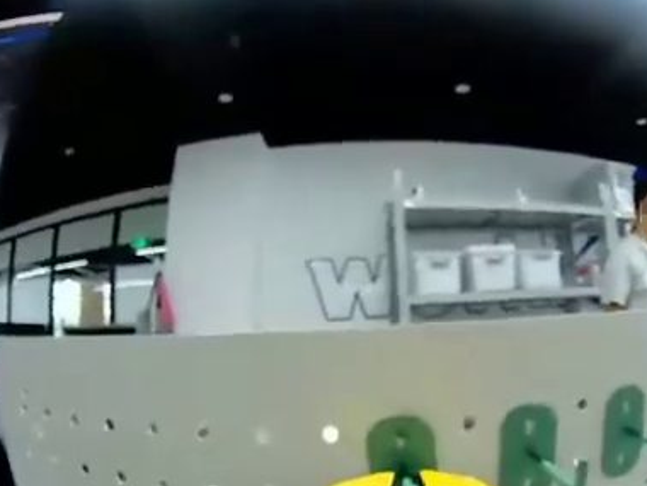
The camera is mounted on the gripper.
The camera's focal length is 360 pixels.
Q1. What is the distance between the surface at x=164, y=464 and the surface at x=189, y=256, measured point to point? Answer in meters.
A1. Straight line: 2.6 m.

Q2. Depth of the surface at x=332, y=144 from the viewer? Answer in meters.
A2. Looks like 2.8 m.

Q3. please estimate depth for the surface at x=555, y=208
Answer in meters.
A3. Its depth is about 2.0 m.

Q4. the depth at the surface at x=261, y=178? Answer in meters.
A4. It's roughly 2.7 m from the lens.

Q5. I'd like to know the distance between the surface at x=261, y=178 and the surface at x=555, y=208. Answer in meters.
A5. Best guess: 2.1 m.

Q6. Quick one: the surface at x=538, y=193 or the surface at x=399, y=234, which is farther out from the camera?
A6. Farther: the surface at x=538, y=193

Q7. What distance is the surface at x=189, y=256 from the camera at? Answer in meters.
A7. Somewhere near 2.6 m.

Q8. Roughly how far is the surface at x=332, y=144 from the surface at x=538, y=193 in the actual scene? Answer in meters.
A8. The distance is about 1.7 m.

